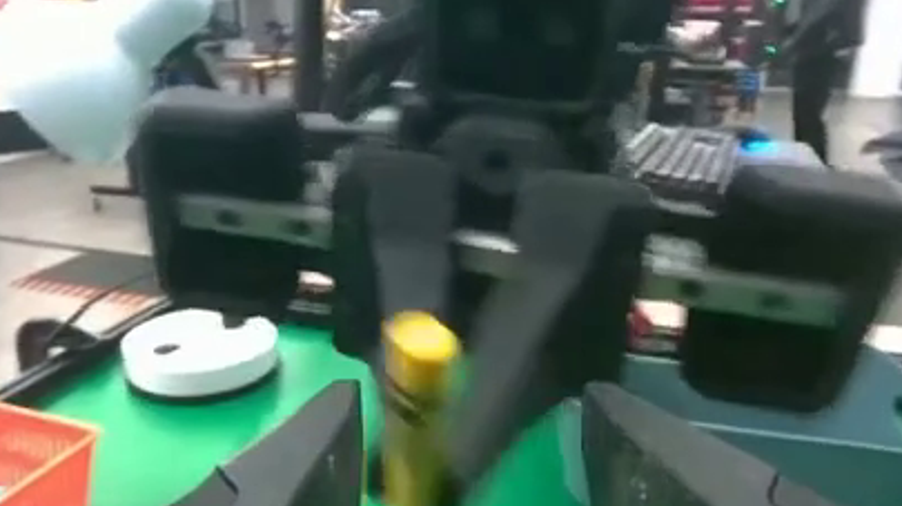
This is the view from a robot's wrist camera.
lateral and vertical fingertip move to the yellow crayon at (419, 344) = Left: 0.9 centimeters, up: 1.3 centimeters.
the teal bin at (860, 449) from fingertips, gripper axes = Right: 21.5 centimeters, down: 14.3 centimeters, forward: 21.4 centimeters.
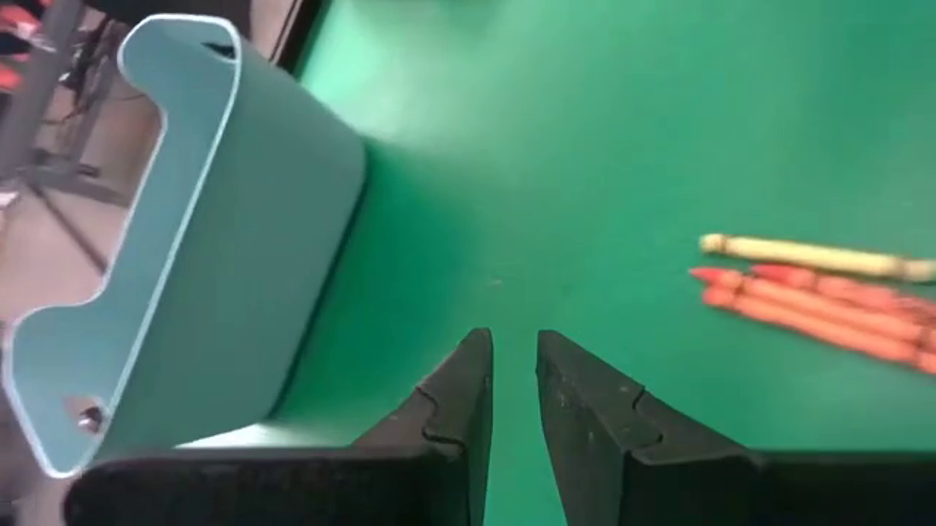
lateral and vertical fingertip move to the teal bin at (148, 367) = Left: 18.4 centimeters, down: 8.1 centimeters.
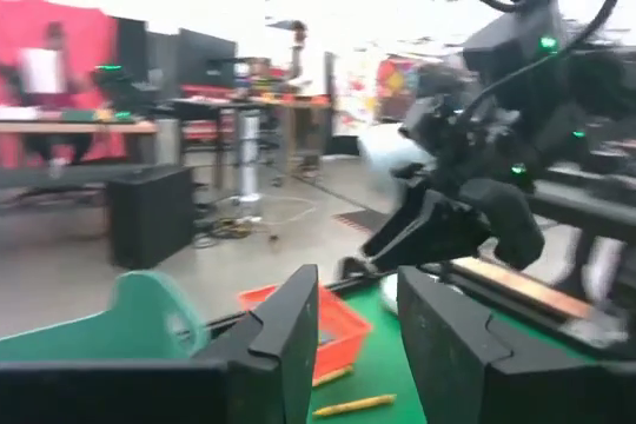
lateral and vertical fingertip move to the teal bin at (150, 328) = Left: 20.8 centimeters, down: 21.0 centimeters.
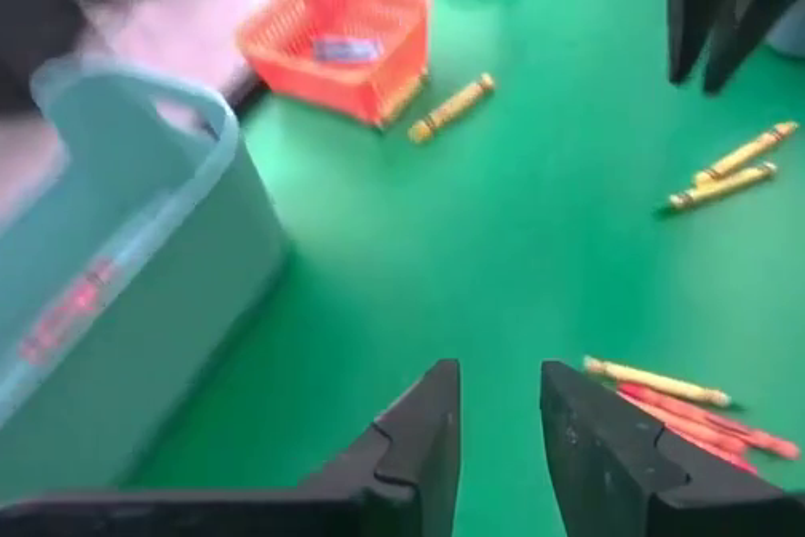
lateral and vertical fingertip move to the yellow crayon at (781, 130) = Right: 22.7 centimeters, up: 3.9 centimeters.
